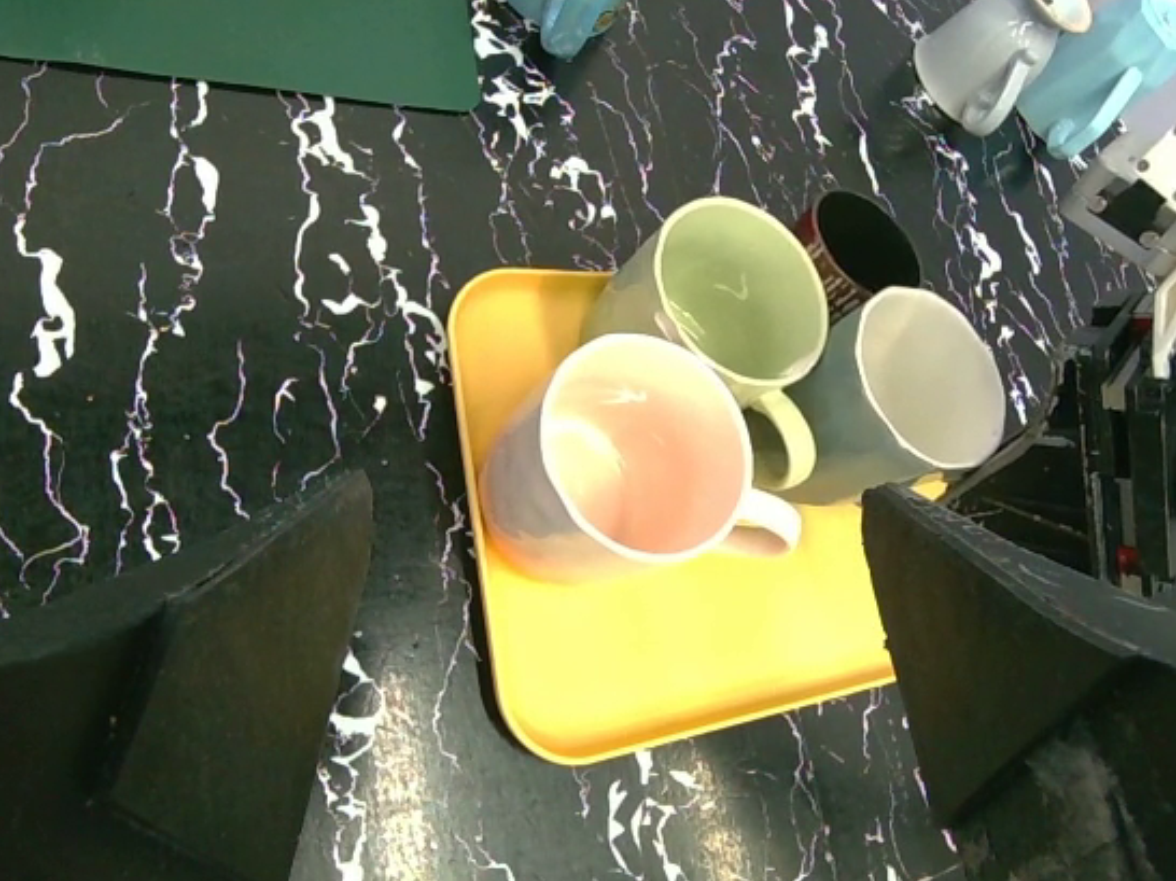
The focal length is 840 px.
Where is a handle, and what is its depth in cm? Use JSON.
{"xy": [774, 406], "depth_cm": 35.6}
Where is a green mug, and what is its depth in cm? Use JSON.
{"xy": [726, 287], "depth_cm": 40.3}
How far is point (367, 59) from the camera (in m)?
0.415
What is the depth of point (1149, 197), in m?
0.258
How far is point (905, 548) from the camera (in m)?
0.129
